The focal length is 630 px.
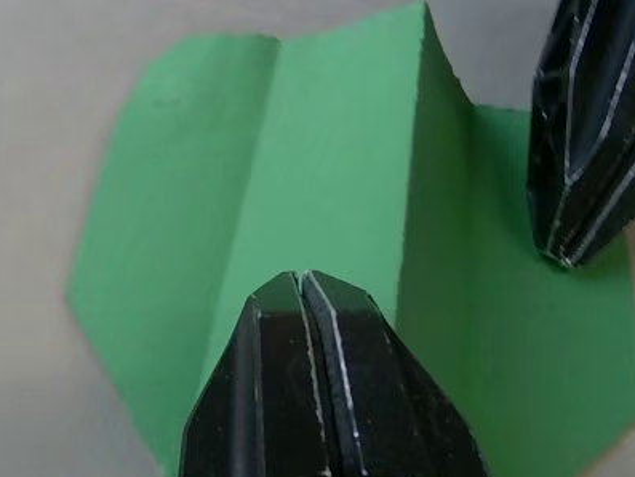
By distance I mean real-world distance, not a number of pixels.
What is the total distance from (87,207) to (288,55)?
0.203 ft

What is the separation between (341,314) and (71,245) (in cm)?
7.8

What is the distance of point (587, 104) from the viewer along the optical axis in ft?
0.428

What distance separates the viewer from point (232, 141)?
14.4 centimetres

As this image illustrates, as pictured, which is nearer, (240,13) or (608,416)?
(608,416)

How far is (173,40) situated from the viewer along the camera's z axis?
0.159 meters

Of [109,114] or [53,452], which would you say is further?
[109,114]

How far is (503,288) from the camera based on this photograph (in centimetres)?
13.8

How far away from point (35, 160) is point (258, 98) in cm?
5.4

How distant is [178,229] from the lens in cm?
13.1

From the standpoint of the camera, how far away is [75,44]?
6.09 inches

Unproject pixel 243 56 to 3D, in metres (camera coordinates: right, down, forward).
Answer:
(-0.019, -0.045, 0.158)

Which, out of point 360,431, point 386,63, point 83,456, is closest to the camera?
point 360,431

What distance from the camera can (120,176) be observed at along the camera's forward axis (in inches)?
5.43

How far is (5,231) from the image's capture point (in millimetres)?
129

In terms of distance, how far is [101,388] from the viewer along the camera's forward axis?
113 millimetres

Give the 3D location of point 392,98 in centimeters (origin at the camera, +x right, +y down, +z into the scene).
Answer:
(1.5, -2.8, 12.8)

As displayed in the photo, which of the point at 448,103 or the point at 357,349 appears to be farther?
the point at 448,103

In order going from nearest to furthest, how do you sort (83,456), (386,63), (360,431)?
(360,431) → (83,456) → (386,63)

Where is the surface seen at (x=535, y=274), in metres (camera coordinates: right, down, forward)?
(0.046, 0.008, 0.140)

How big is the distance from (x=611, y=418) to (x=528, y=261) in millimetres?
35

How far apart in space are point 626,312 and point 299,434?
0.332 ft

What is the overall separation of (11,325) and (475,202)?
10.1cm
